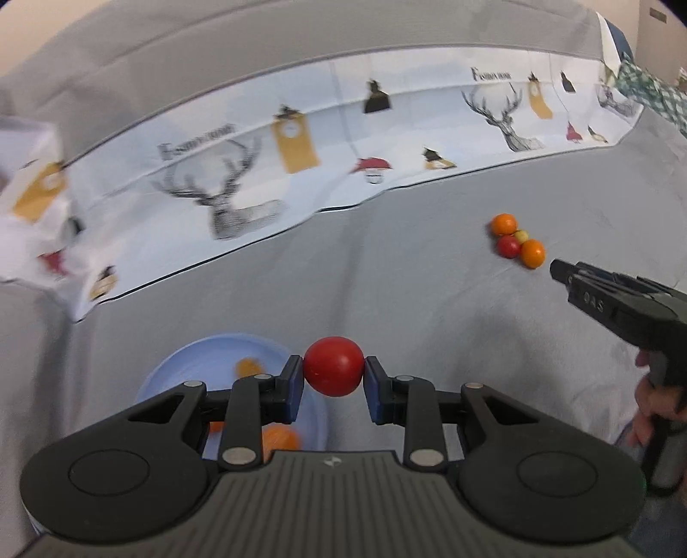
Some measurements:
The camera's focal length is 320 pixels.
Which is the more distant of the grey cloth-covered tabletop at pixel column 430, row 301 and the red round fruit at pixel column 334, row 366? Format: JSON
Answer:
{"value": "grey cloth-covered tabletop"}
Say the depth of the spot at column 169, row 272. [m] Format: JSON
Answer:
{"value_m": 0.420}
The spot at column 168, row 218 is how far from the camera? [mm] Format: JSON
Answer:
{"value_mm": 487}
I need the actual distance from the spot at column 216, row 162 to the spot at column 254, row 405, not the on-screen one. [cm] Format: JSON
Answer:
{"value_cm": 50.5}
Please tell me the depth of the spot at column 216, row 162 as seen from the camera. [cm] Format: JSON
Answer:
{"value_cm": 48.7}
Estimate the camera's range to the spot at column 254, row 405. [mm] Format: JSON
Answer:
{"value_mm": 83}
